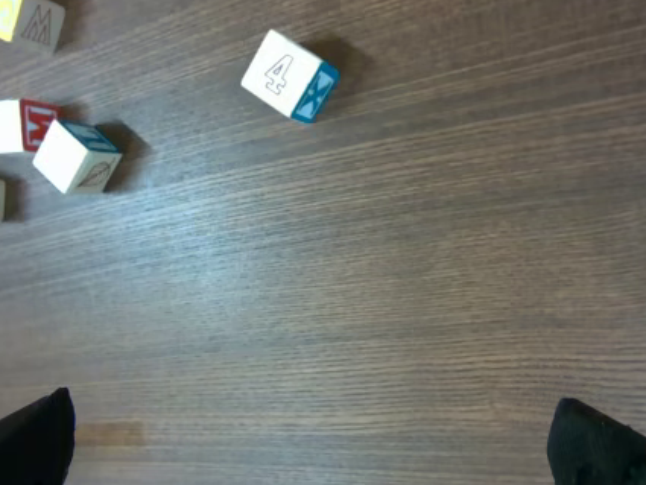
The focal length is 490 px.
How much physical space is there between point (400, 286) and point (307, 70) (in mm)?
114

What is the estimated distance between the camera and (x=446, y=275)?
9.58 inches

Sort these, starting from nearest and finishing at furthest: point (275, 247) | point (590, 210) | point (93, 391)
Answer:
1. point (590, 210)
2. point (275, 247)
3. point (93, 391)

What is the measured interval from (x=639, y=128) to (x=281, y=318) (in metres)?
0.192

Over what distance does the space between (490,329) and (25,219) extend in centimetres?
29.5

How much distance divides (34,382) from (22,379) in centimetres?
1.1

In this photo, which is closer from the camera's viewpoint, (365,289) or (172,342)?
(365,289)

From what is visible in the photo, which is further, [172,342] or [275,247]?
[172,342]

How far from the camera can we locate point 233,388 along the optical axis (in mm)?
286

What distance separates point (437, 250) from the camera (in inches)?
9.57

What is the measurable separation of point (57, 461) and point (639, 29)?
0.255m

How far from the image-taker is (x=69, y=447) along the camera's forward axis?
0.306 ft

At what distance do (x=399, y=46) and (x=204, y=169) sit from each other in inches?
4.84

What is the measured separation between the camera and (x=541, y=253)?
0.229m

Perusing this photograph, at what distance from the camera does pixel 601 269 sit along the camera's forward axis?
0.223 meters

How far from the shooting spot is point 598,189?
22.0 centimetres

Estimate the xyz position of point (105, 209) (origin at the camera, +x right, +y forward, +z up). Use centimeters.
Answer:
(-13.4, 30.0, 2.1)

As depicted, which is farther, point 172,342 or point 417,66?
point 172,342

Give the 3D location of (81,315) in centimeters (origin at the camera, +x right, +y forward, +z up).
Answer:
(-15.6, 31.4, -4.7)

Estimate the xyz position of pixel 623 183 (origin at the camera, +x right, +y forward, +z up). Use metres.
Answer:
(0.131, 0.217, 0.026)

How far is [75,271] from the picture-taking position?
12.28 inches

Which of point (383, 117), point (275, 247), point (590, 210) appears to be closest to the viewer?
point (590, 210)

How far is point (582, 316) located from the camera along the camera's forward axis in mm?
227
